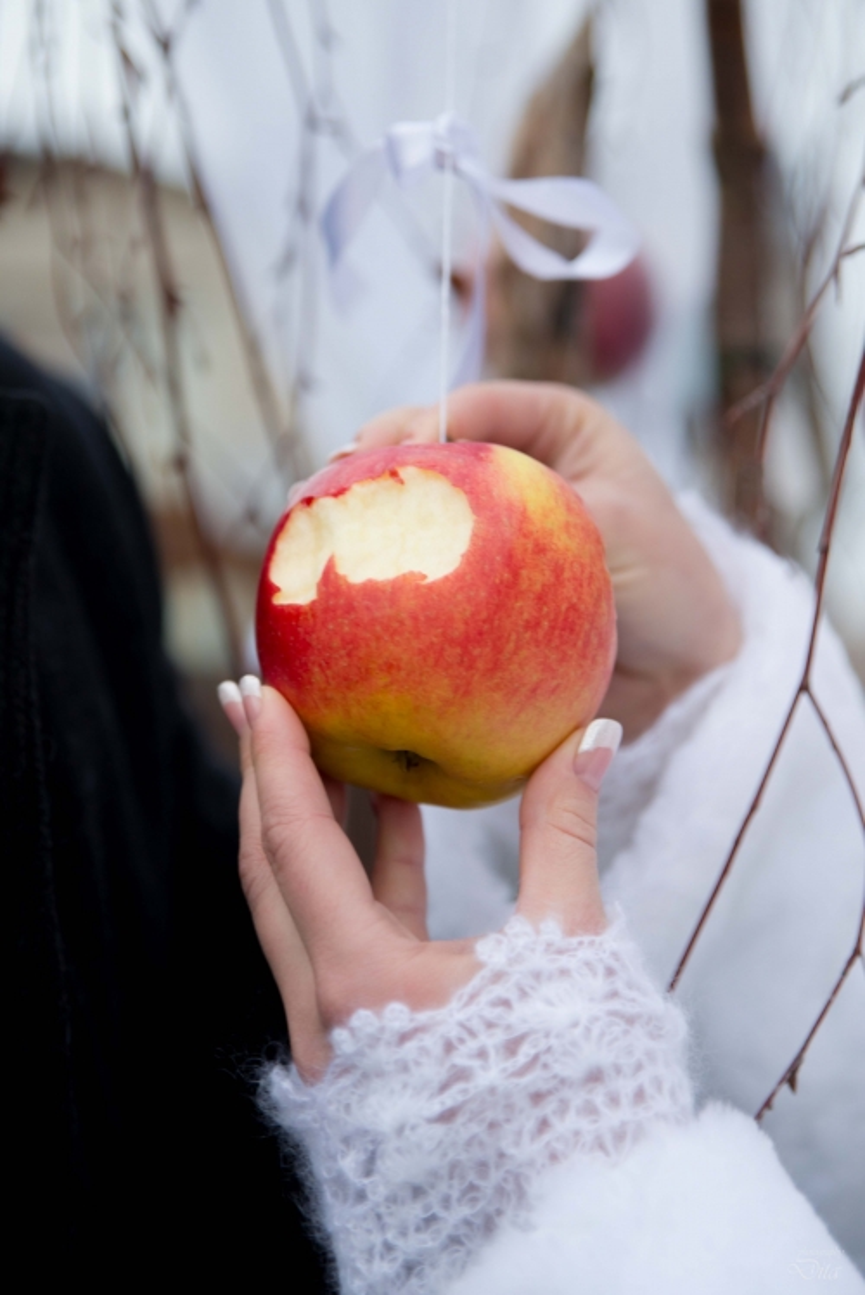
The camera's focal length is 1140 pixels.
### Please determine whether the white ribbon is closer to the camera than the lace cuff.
nope

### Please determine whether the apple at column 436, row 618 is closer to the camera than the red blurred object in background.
yep

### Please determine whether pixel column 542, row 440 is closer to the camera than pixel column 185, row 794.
yep

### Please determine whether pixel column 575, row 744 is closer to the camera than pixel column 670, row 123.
yep

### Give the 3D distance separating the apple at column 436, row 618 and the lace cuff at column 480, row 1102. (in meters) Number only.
0.101

